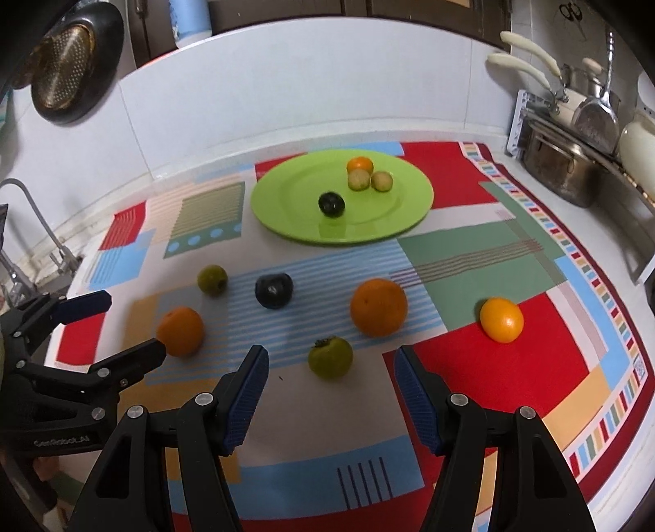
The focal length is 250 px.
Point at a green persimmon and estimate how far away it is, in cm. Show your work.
Location: (330, 357)
Opposite edges: (307, 359), (353, 356)
Span in pixels = sqrt((353 - 307)^2 + (359 - 356)^2) = 46 px
True span ≈ 2.9 cm
Distance from the camera = focal length * true span / span in pixels = 250 * 2.9 / 46 = 15.8 cm
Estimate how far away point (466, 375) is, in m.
0.151
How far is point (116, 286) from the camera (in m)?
0.234
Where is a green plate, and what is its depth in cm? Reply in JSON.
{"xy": [287, 197], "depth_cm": 29.3}
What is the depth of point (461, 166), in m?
0.345
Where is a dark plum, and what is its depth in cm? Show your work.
Location: (273, 289)
Opposite edges: (255, 294), (293, 289)
Span in pixels = sqrt((293 - 255)^2 + (294 - 289)^2) = 38 px
True span ≈ 3.0 cm
Distance from the camera = focal length * true span / span in pixels = 250 * 3.0 / 38 = 19.7 cm
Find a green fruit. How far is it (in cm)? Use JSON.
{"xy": [212, 279], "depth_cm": 19.9}
